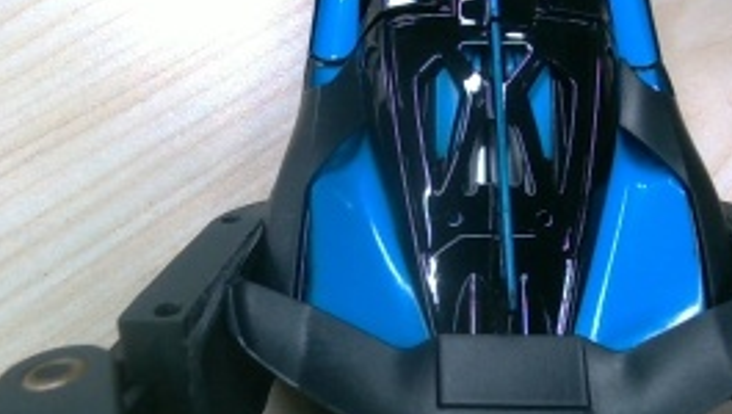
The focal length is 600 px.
**From the camera, how far is pixel (468, 100)?**
It's about 7.8 cm away.

**Say the depth of pixel (194, 197).**
Maybe 12.2 cm.

**Please report the distance between the lens and pixel (437, 241).**
The camera is 7.2 cm from pixel (437, 241).

**What distance is the toy car at (495, 120) from the camera at?**
That's 7.6 cm.

**At what distance from the camera does pixel (465, 258) appear?**
I'd estimate 7.0 cm.

**Estimate how far from the lens pixel (551, 42) is.**
I'd say 8.0 cm.

